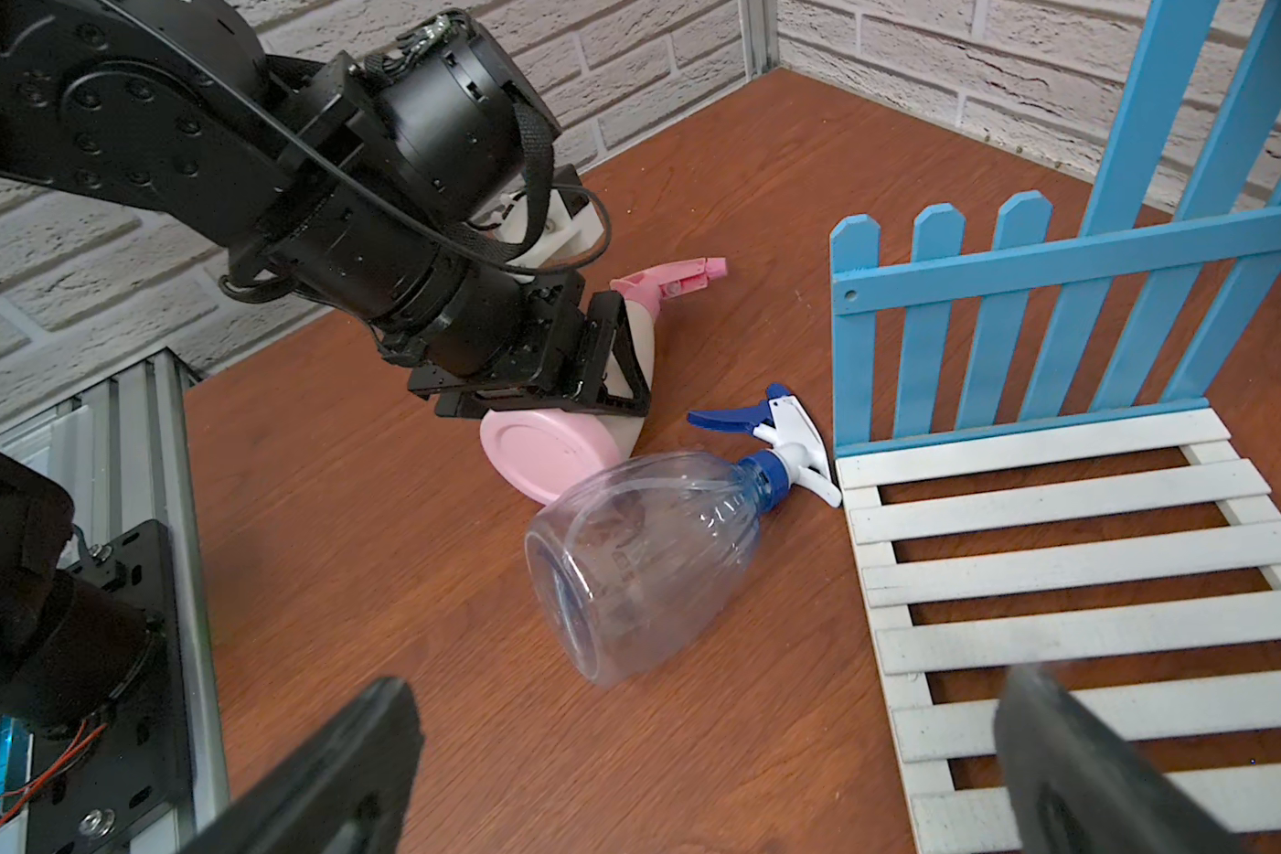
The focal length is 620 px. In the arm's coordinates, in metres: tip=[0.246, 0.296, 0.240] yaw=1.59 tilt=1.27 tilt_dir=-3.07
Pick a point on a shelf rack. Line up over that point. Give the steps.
Shelf rack: at (1101, 628)
Where the gripper would land: below the picture
Offset right in the picture ≈ 0.156 m
Offset up in the picture ≈ 0.100 m
Picture right, in the arm's axes = (cos(yaw), sin(yaw)) = (cos(1.59), sin(1.59)) = (-0.019, 1.000)
Picture up, in the arm's axes = (-sin(yaw), cos(yaw)) = (-1.000, -0.019)
Move = offset right · picture right + offset up · picture up = 0.156 · (-0.019, 1.000) + 0.100 · (-1.000, -0.019) = (-0.103, 0.154) m
Target = tip + move = (0.246, 0.296) + (-0.103, 0.154) = (0.143, 0.450) m
Distance to move = √((-0.103)² + 0.154²) = 0.185 m
Already lined up (within 0.02 m)? 0.185 ≥ 0.02, so no
